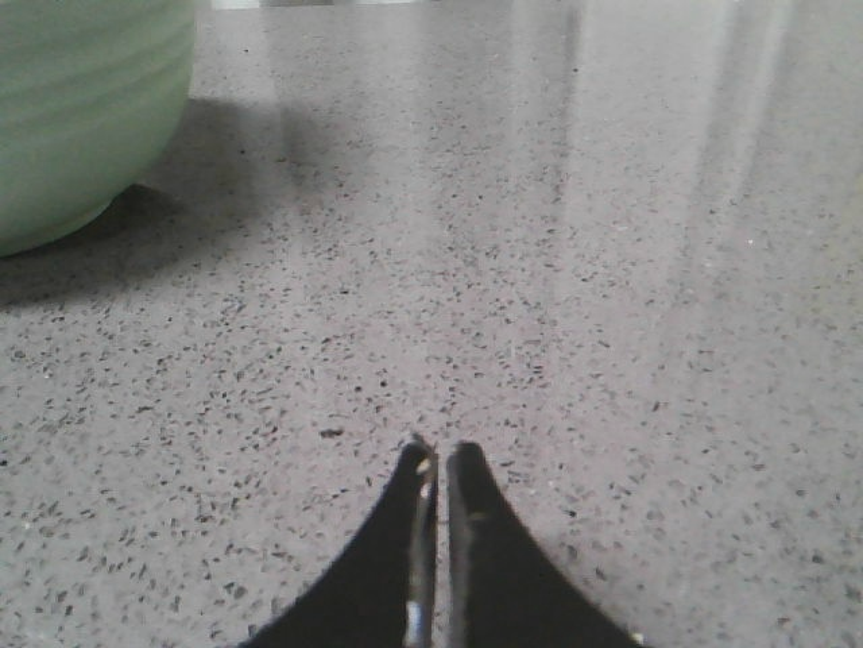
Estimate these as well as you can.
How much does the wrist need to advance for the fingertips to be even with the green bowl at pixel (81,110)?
Something like 118 mm.

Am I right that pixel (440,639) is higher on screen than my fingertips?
Nope.

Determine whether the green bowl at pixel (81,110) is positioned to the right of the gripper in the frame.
Nope

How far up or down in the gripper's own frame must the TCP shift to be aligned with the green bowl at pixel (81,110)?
Move the gripper 56 mm up.

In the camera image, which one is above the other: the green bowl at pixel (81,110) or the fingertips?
The green bowl at pixel (81,110) appears above the fingertips in the camera image.

